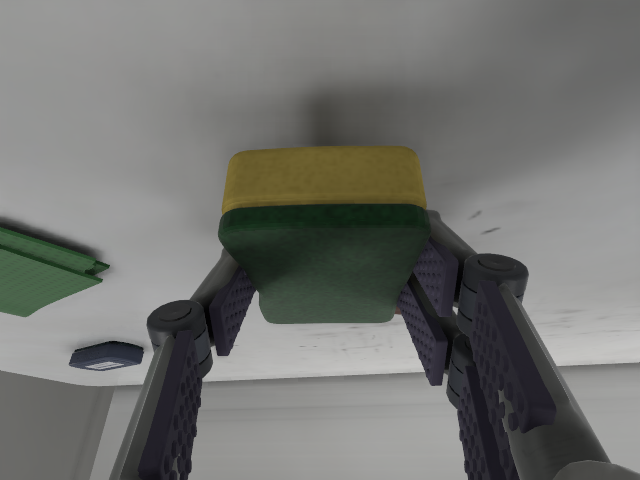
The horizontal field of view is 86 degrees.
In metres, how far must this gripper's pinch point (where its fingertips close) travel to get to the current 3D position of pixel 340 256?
0.020

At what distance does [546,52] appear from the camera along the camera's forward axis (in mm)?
123

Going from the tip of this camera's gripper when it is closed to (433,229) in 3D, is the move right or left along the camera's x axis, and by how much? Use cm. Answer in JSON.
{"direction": "right", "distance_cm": 3.4}

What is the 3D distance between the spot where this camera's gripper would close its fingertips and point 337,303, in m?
0.025

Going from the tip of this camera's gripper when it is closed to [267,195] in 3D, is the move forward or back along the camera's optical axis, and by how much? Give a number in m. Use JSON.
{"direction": "back", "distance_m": 0.028}

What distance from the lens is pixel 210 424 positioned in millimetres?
689

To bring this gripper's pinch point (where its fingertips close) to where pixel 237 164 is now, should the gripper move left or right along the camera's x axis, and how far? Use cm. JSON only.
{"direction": "left", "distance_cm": 3.0}

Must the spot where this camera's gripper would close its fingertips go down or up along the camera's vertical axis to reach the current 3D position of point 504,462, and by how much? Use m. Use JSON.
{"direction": "down", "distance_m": 0.021}

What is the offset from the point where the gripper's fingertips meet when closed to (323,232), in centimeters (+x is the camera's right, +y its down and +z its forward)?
(-0.2, -1.7, -3.0)

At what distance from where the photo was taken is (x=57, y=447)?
6.606ft

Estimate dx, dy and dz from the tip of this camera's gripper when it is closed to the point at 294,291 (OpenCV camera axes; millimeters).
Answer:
(-14, 6, 9)

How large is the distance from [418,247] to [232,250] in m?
0.058

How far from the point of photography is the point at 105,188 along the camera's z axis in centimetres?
18.6

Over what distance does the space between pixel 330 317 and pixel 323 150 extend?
8.9 centimetres

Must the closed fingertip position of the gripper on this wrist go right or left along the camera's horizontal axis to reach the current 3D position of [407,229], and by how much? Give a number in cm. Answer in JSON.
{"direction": "right", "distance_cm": 2.1}

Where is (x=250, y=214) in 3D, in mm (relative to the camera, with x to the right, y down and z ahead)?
(-20, -7, 99)

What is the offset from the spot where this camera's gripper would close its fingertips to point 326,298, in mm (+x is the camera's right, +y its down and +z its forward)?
(-1, 10, 16)

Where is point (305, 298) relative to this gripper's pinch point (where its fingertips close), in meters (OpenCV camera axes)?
(-0.010, 0.010, 0.016)

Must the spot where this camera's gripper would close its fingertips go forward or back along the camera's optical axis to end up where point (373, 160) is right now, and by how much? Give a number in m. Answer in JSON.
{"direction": "back", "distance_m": 0.022}
